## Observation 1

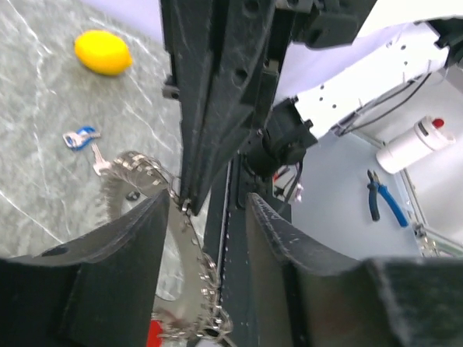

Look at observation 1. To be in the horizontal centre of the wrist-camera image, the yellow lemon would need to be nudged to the right.
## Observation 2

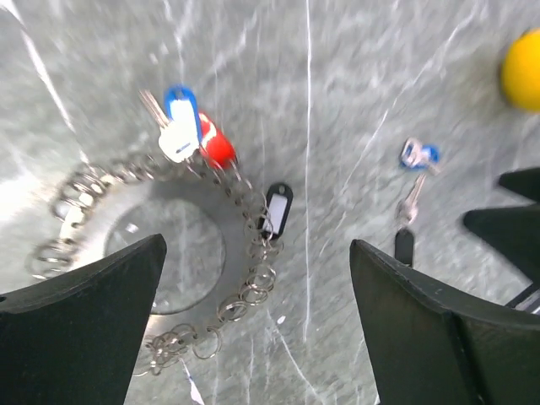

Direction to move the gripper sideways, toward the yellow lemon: right.
